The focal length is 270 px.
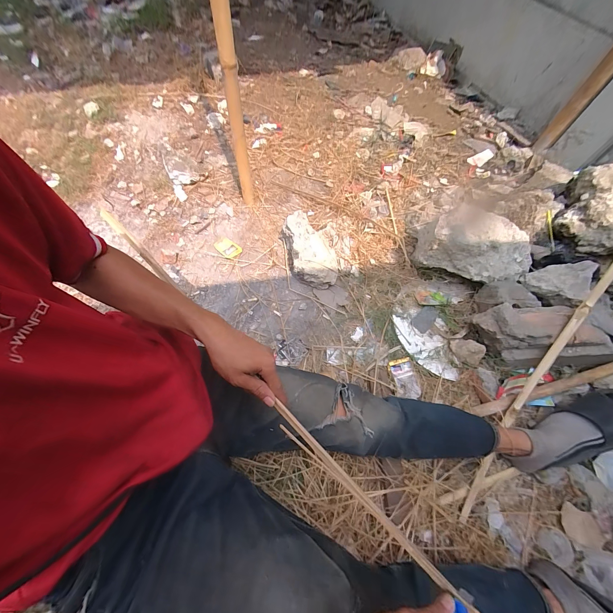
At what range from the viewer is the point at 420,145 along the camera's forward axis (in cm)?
134.1

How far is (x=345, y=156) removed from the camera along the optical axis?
4.249 feet

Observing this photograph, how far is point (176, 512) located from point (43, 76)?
7.086 ft

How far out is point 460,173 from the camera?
1277mm

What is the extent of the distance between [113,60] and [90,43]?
0.673 feet

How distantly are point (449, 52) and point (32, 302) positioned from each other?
238.4cm

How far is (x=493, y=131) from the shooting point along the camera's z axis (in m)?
1.402

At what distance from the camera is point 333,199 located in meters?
1.158

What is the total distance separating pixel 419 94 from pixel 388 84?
0.194 m

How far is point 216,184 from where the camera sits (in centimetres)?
114.1

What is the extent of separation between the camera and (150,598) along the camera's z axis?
336mm

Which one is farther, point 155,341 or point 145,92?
point 145,92

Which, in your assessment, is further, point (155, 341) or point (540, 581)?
point (540, 581)

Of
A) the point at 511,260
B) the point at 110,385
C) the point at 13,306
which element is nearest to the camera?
the point at 13,306

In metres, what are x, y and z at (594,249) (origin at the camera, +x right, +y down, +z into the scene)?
(0.955, -0.188, 0.888)

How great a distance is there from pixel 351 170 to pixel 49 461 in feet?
4.461

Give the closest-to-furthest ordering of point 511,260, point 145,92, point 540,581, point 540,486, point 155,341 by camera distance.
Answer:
point 155,341
point 540,581
point 540,486
point 511,260
point 145,92

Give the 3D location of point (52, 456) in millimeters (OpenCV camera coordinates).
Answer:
(-231, 136, 244)

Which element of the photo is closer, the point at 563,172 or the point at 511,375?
the point at 511,375

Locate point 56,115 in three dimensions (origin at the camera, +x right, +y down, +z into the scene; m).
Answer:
(-1.164, -0.892, 1.251)

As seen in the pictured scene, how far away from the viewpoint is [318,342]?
0.874m

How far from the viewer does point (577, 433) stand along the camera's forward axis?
649mm

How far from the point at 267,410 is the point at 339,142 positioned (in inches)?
52.40
